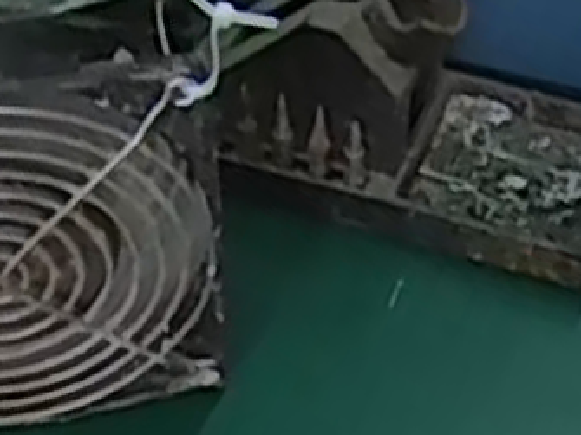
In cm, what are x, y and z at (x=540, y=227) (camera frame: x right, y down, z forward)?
(8.3, 0.3, 45.8)

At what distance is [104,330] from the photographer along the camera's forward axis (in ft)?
1.26

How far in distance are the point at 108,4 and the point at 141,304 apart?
83 millimetres

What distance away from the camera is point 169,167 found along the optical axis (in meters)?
0.35

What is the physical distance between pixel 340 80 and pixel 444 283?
0.07 m

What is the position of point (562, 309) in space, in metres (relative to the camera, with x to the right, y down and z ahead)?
(0.088, 0.030, 0.442)

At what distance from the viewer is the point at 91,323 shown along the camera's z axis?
0.38 m

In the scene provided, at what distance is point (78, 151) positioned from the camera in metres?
0.34

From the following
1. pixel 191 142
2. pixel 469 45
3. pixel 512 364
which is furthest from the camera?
pixel 469 45

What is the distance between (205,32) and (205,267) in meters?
0.06

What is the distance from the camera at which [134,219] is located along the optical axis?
0.36 m

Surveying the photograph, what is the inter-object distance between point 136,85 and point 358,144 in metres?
0.12

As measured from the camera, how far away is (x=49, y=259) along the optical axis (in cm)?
36.4

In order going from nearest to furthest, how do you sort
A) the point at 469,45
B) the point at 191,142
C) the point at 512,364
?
the point at 191,142 < the point at 512,364 < the point at 469,45

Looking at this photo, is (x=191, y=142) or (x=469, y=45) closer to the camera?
(x=191, y=142)

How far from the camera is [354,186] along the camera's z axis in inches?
17.92

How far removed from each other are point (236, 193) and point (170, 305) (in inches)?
3.39

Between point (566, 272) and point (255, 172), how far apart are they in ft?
0.35

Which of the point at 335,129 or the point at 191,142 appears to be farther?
the point at 335,129

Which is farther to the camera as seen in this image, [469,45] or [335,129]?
[469,45]

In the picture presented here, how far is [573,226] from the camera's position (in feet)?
1.50

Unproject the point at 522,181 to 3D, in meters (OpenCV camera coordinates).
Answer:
(0.079, -0.012, 0.467)

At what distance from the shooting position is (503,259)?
1.463 ft
